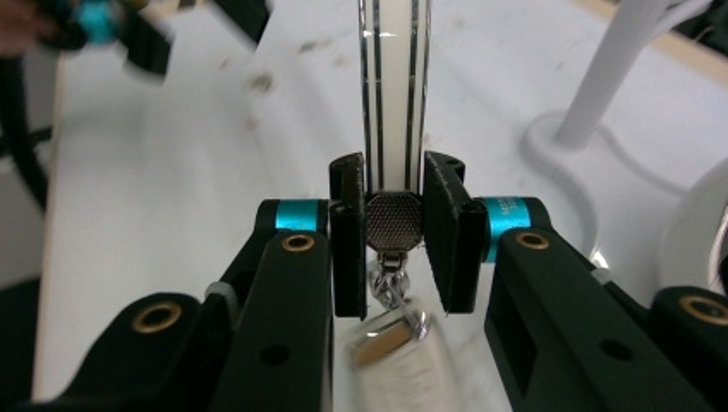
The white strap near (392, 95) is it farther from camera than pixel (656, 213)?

no

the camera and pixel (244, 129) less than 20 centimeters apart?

no

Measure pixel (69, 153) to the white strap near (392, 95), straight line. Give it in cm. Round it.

Somewhere around 30 centimeters.

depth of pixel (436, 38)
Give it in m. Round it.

It's 0.36 meters away.

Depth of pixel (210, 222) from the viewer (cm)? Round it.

Around 24 centimeters.

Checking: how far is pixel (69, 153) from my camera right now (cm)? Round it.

Roughly 28 centimeters from the viewpoint.

